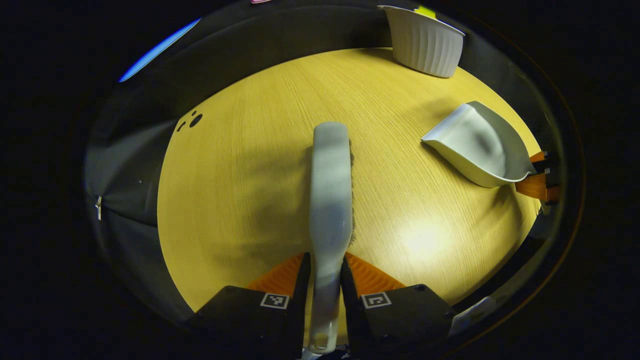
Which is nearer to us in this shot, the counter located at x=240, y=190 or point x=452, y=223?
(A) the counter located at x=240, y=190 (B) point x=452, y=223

(B)

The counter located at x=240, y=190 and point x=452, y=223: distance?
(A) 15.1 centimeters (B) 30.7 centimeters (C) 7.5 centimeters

(B)

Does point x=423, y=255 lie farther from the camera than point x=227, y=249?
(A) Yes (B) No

(B)

